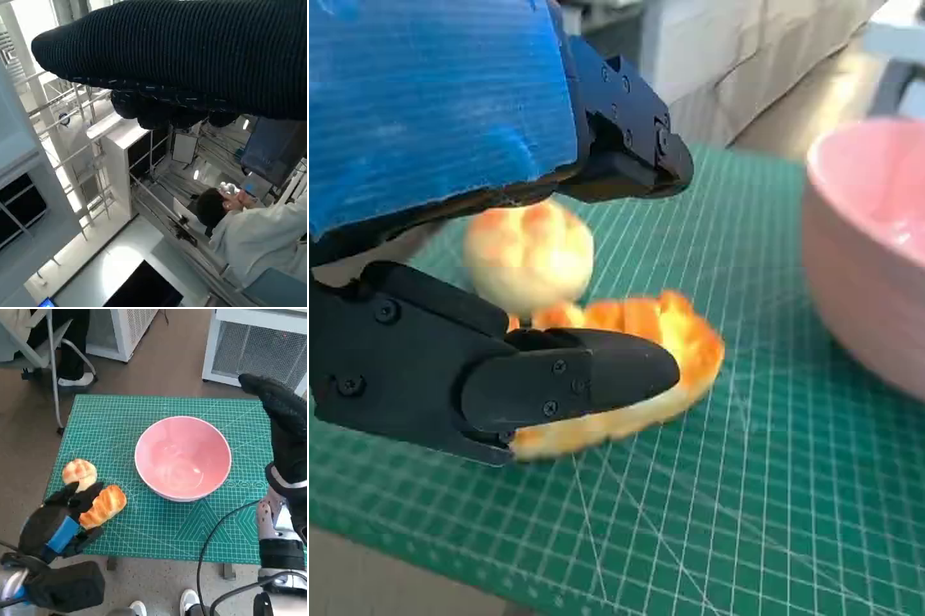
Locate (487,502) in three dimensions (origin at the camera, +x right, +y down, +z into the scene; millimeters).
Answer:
(-50, 76, 193)

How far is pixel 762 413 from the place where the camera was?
24.5 cm

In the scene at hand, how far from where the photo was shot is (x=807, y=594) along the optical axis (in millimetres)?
182

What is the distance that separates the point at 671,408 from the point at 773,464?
51mm

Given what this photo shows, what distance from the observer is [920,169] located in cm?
30.7

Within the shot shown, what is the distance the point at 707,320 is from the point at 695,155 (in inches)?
9.21

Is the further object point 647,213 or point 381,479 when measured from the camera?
point 647,213

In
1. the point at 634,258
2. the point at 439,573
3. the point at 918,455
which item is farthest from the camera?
the point at 634,258

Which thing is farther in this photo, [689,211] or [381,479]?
[689,211]

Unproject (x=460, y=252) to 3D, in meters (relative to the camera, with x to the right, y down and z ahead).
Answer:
(-0.101, -0.036, 0.317)

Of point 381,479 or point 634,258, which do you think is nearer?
point 381,479

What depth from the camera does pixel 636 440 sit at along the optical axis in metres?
0.224

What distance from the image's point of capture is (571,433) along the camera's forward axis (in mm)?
199

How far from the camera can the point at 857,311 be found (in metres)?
0.220

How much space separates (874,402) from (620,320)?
139 mm

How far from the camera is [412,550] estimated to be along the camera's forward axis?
0.176 m

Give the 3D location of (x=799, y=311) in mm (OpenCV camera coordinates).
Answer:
(111, 2, 311)

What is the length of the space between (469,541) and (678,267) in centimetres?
21.1

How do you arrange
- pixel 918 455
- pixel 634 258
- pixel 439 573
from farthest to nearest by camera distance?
pixel 634 258 → pixel 918 455 → pixel 439 573

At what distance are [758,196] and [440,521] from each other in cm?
34.7

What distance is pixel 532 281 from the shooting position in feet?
0.833

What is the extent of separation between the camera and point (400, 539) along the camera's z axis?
178 millimetres

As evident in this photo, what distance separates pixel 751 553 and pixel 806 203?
0.500ft
